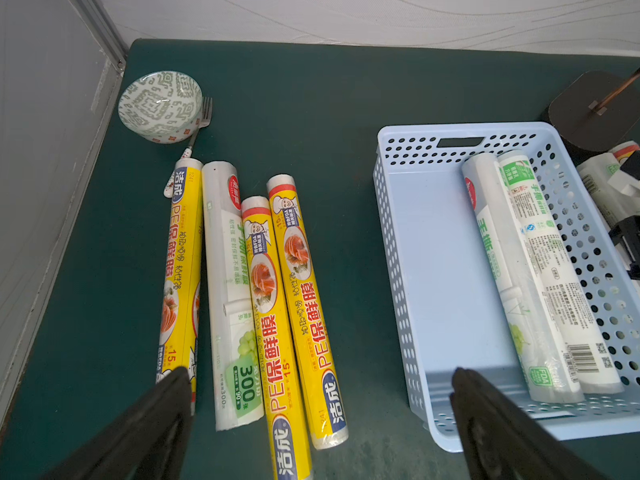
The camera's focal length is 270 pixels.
In three-dimensional space, how far apart are the surface at <366, 177> and the surface at <390, 309> in inches? No need to be exact. Number only. 7
Compare the surface at <390, 309> with the surface at <464, 389>: which one is closer to the camera? surface at <464, 389>
what depth is the surface at <172, 463> at
(Unit: inches) No need to be exact. Number only. 3
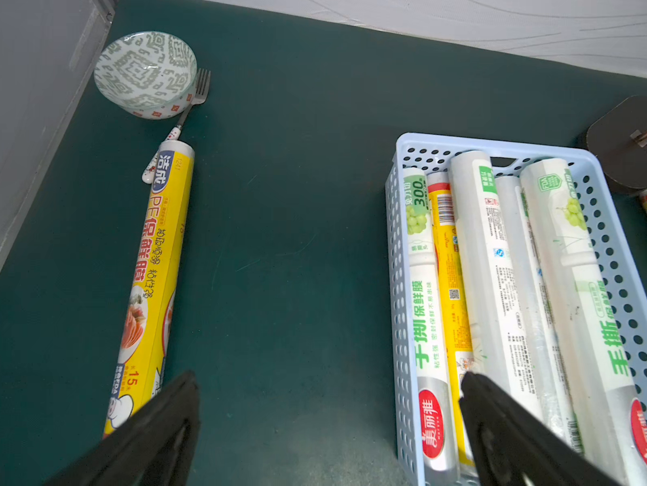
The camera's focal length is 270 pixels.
In three-dimensional space, how far apart are the surface at <160, 66> and the surface at <567, 417> in inches? No need to be exact. Number only. 25
Compare the surface at <309, 18> with the surface at <378, 347>: which one is closer to the camera? surface at <378, 347>
what depth is the surface at <259, 415> at
(Unit: inches) No need to be exact. Number only. 11
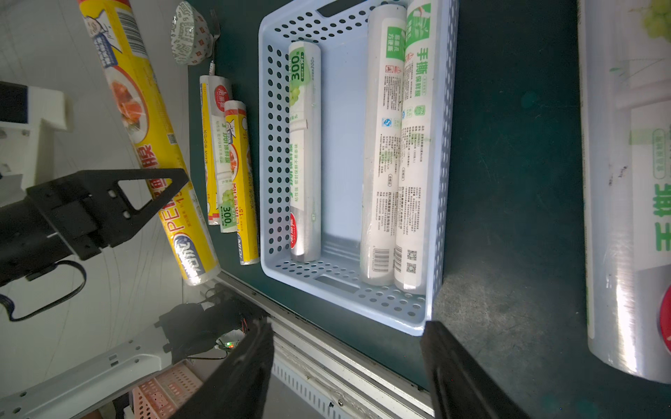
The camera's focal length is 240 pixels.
In three-dimensional space, how far apart are the surface at <336, 317> and the surface at <204, 247> in inches? No need to be exact. Number only. 9
Compare the surface at <204, 247> with the surface at <336, 317>: which one is closer to the camera? surface at <204, 247>
what depth is the surface at <606, 304> at
(Unit: inches) No need to be exact. Number only. 7
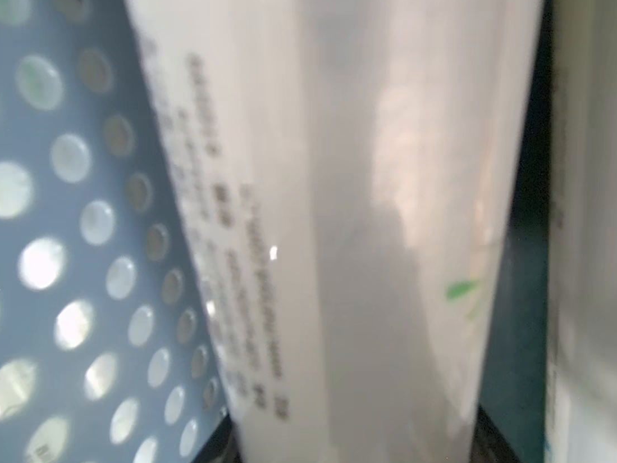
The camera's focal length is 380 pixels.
In three-dimensional space, how far apart are the surface at <602, 48> and the surface at <162, 378> in inches? No need to be exact. Number only. 5
Compare the surface at <596, 260> with the surface at <162, 378>: which one is closer to the camera? surface at <596, 260>
what depth is the surface at <581, 278> at
(Unit: inches) No need to be exact. Number only. 3
